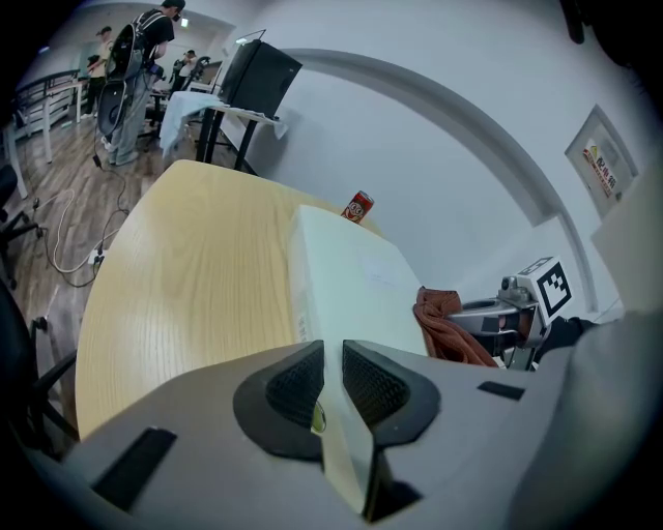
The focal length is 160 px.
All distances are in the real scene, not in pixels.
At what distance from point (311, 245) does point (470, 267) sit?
3.230ft

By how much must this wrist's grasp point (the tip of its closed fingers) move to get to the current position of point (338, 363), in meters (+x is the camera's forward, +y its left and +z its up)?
(0.002, 0.004, -0.026)

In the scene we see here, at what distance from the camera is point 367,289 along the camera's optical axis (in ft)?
0.56

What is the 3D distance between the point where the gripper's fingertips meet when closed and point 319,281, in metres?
0.06

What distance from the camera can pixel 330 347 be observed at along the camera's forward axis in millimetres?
120

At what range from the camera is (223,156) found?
1.64 m

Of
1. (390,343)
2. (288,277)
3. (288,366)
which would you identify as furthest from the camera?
(288,277)

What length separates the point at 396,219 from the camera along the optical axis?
933 mm

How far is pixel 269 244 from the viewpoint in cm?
21.9

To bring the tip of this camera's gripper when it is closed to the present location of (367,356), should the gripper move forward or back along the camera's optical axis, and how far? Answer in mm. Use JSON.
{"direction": "back", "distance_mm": 27}

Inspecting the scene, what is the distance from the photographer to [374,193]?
969 mm

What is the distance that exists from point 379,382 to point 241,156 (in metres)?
1.92

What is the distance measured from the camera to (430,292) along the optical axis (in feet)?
0.75

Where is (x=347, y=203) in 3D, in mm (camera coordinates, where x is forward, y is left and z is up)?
(1094, -108, 448)

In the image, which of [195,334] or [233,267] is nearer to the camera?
[195,334]

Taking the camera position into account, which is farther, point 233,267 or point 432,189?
point 432,189

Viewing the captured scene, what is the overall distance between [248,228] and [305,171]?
127.7 centimetres

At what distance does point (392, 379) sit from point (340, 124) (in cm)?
143.4

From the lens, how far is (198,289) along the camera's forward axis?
128mm

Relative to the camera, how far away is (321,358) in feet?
0.33

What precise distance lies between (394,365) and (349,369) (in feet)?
0.14

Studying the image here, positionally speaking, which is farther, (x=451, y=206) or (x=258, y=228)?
(x=451, y=206)

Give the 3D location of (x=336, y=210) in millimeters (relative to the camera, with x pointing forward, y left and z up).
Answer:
(432, -10, 154)

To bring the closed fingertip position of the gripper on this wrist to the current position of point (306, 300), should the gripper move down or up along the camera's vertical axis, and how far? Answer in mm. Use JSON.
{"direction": "up", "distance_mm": 21}

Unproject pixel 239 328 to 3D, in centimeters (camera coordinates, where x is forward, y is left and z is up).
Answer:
(13.1, 8.9, -6.2)

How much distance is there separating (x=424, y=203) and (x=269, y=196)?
0.88 m

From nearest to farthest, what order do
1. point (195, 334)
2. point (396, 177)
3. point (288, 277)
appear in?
point (195, 334) → point (288, 277) → point (396, 177)
